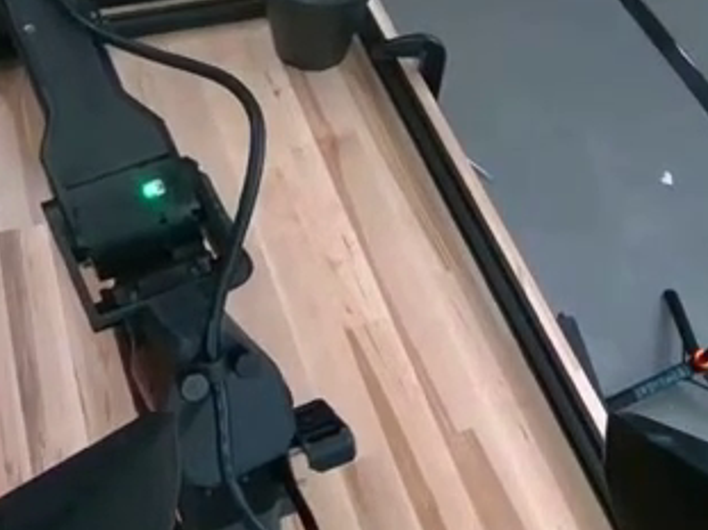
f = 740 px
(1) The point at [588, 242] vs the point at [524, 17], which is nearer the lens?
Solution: The point at [588, 242]
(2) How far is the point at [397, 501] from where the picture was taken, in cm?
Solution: 55.5 centimetres
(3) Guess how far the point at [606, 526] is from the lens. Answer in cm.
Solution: 56.1 centimetres
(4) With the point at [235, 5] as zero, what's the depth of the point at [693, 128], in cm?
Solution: 124.6 centimetres
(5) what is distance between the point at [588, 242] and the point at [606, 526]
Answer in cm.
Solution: 133.6 centimetres
